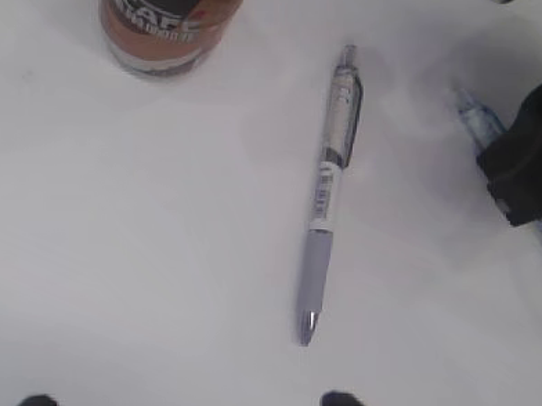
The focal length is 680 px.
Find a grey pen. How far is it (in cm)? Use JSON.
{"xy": [344, 101], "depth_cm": 31.9}
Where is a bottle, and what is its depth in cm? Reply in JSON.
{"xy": [169, 7], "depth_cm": 23.8}
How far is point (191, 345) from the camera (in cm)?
29.8
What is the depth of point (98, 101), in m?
0.299
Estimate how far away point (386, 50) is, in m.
0.329
